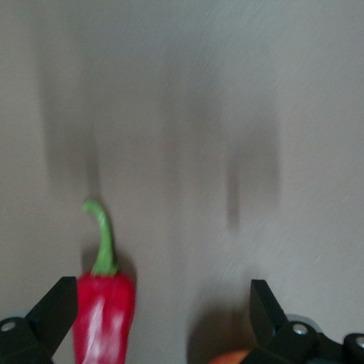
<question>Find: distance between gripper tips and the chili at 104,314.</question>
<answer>5.0 centimeters</answer>
